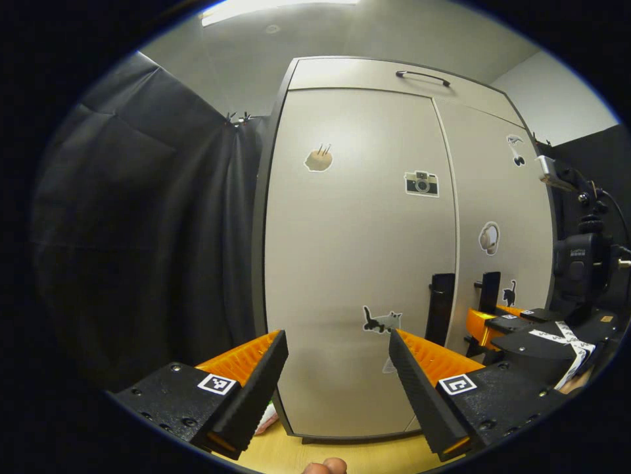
distance camera the spot at (258,211)
In centimeters, please. 25.4
distance camera the pale double-door shoe cabinet near (346,263)
In centimeters, please. 24.5
distance camera the spot at (238,356)
In centimeters, please. 10.5
distance camera the spot at (371,388)
In centimeters, please. 22.9
distance camera the spot at (282,166)
In centimeters, please. 25.9
distance camera the spot at (174,261)
In centimeters, please. 60.4
What is the distance between the camera and the spot at (351,103), in centimeters? 25.8
